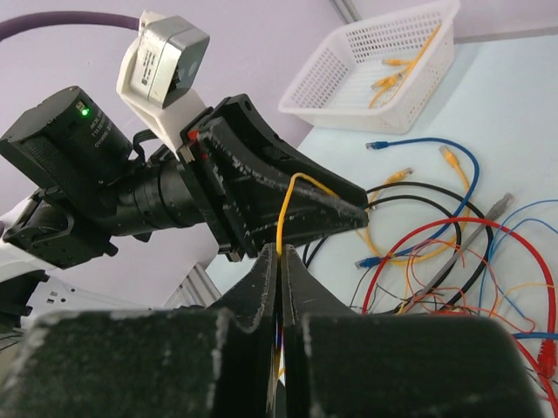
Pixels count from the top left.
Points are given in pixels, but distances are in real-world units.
Give an estimate of the distance between pixel column 436, row 245 and pixel column 83, row 230. Use a full sentence.
From pixel column 436, row 245 to pixel column 83, row 230 it is 42.8 cm.
Give an estimate of the distance between pixel column 32, row 140 and pixel column 258, row 310. Use a full sentence.
From pixel column 32, row 140 to pixel column 258, row 310 it is 20.0 cm.
Give an estimate of the distance between pixel column 526, row 90 and pixel column 540, row 234. Use a full sentence.
From pixel column 526, row 90 to pixel column 540, row 234 it is 25.3 cm.
Give me the depth of pixel column 90, row 128. Tell me briefly.
Pixel column 90, row 128 sits 21.6 cm from the camera.
please estimate depth for pixel column 258, row 310
Use a full sentence.
The distance between the lens and pixel column 258, row 310 is 7.6 cm.
Which one is less deep in the scene, pixel column 83, row 230 or pixel column 436, row 245? Use a full sentence.
For pixel column 83, row 230 versus pixel column 436, row 245, closer to the camera is pixel column 83, row 230.
Please report the distance between the lens and pixel column 526, row 90. Use a full sentence.
The distance between the lens and pixel column 526, row 90 is 51.7 cm.
What's the range from the camera to pixel column 32, row 140? Use a full sentence.
From the viewpoint of this photo, pixel column 32, row 140 is 20.0 cm away.
